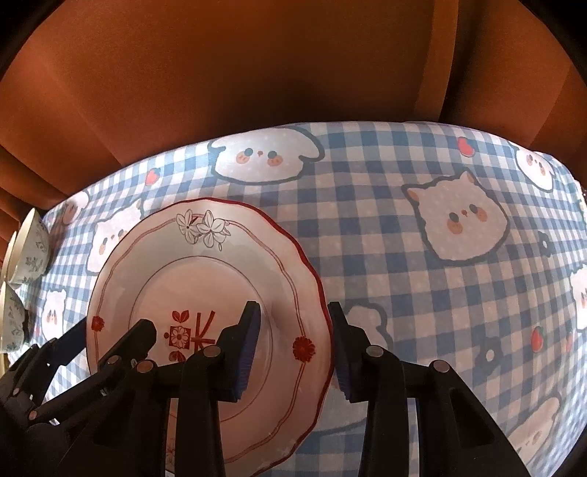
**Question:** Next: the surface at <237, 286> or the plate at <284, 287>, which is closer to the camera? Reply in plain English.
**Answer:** The nearer one is the plate at <284, 287>.

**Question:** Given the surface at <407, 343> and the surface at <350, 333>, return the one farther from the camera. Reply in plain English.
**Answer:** The surface at <407, 343> is deeper.

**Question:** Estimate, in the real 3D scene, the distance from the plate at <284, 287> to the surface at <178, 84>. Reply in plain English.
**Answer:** I'd say 8.3 inches.

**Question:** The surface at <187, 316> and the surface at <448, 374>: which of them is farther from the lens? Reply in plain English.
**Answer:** The surface at <187, 316>, it's more distant.

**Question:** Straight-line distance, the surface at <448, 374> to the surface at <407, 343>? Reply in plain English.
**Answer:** That's roughly 2.5 inches.

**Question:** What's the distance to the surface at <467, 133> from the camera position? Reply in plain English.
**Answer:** The surface at <467, 133> sits about 6.3 inches away.

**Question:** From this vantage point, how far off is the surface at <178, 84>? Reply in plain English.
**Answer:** The surface at <178, 84> sits about 6.0 inches away.

